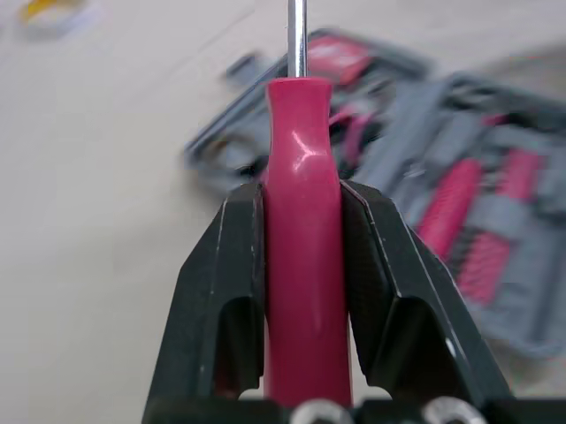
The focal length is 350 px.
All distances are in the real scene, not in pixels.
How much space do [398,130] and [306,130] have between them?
8.00 inches

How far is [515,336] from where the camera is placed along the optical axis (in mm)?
169

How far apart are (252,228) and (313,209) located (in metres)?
0.018

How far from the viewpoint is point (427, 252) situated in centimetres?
6.4

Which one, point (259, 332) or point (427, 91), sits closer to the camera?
point (259, 332)

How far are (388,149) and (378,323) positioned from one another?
0.708 ft

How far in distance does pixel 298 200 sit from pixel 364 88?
25.5cm

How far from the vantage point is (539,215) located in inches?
8.50

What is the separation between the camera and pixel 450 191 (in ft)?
0.739

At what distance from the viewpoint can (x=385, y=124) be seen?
274 millimetres

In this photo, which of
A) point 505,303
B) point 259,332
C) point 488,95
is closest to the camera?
point 259,332

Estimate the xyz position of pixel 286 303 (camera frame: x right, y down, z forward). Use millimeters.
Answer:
(1, 20, 77)

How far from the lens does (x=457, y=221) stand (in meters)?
0.213

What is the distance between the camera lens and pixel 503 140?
0.254 meters

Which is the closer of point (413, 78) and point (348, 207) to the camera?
point (348, 207)

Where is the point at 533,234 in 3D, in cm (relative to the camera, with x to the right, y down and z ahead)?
(15.3, 1.4, 20.8)

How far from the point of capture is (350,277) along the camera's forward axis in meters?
0.078

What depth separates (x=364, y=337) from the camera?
0.068 m

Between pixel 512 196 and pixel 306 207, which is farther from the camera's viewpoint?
pixel 512 196

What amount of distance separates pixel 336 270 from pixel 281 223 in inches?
0.65

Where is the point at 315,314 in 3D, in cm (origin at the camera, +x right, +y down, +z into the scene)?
(0.7, 2.3, 7.6)

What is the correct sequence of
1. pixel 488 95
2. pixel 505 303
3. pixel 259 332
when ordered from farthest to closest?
pixel 488 95 → pixel 505 303 → pixel 259 332

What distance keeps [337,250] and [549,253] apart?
18.7 centimetres
